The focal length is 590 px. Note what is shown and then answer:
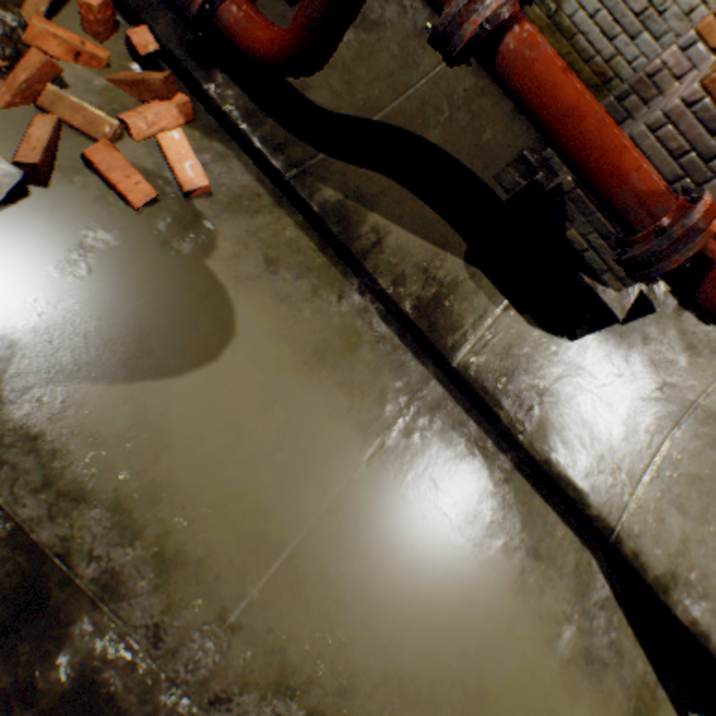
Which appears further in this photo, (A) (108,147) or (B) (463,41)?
(A) (108,147)

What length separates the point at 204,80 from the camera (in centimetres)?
286

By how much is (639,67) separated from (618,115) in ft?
1.39

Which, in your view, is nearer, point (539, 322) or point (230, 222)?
point (230, 222)

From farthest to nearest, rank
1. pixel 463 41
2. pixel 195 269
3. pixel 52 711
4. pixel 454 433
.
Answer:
pixel 454 433, pixel 195 269, pixel 52 711, pixel 463 41

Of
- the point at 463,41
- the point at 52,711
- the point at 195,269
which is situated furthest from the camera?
the point at 195,269

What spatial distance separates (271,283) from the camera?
2875mm

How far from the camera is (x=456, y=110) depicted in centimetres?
318

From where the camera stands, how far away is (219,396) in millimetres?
2666

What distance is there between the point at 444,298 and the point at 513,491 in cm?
105

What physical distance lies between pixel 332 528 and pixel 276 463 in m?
0.37

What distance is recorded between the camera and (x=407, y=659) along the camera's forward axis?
8.89ft

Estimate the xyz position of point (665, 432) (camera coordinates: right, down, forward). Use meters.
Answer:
(1.81, 0.43, 3.37)

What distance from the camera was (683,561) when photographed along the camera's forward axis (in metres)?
3.26

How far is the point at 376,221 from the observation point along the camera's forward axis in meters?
3.03

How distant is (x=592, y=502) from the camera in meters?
3.14

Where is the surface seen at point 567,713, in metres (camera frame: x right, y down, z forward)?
(1.02, 1.67, 3.01)

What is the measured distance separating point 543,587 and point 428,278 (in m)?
1.64

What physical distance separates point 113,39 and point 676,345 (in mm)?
3454

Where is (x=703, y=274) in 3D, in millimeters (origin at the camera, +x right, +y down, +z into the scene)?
(1168, -277, 1835)

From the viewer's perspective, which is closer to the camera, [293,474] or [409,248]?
[293,474]

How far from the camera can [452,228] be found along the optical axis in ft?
10.4

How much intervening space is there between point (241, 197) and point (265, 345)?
75cm
